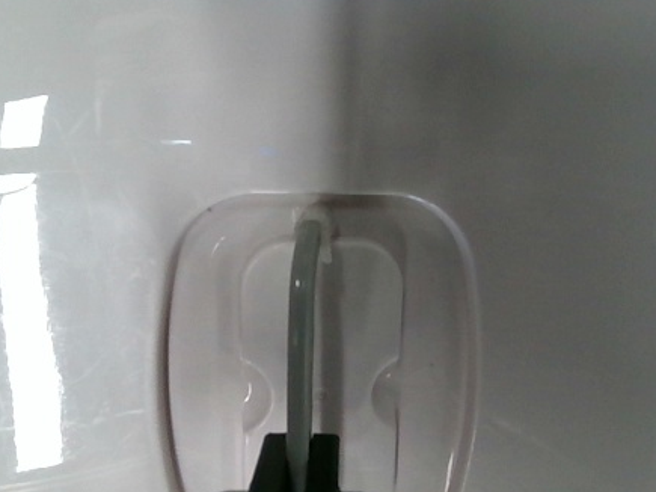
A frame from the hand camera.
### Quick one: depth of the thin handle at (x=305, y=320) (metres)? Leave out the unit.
0.177

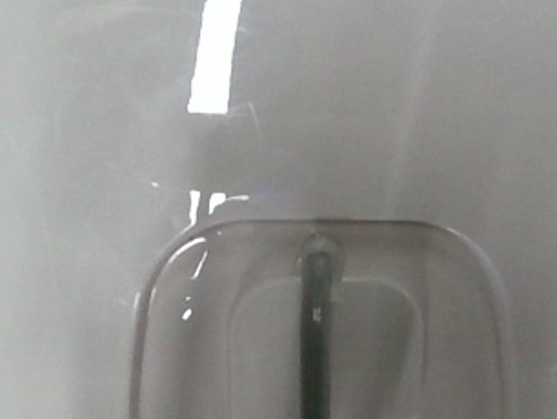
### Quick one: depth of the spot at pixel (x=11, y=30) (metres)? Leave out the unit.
0.191

